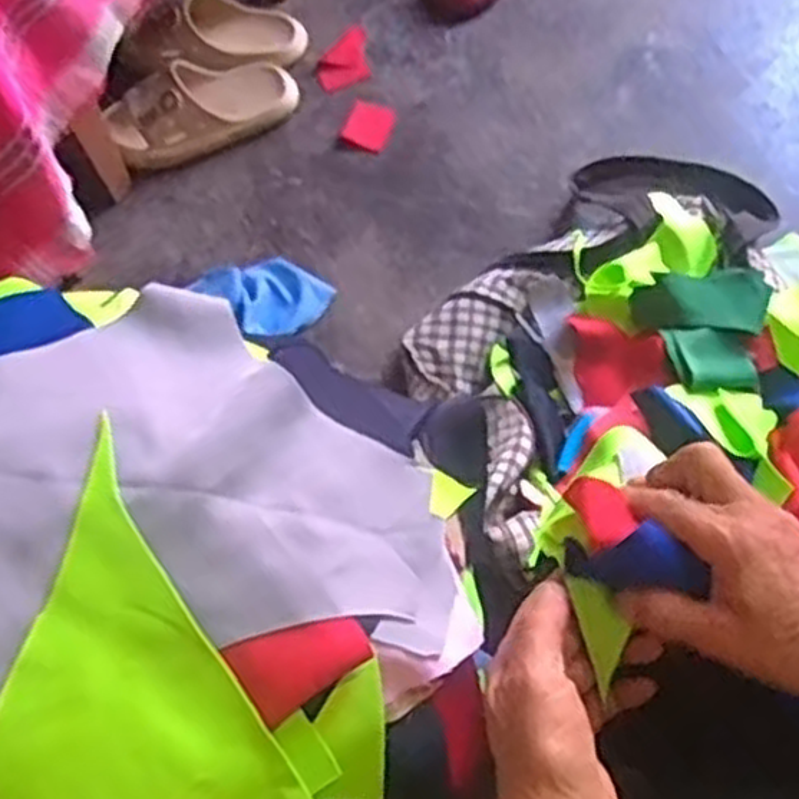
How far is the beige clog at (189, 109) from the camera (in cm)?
108.3
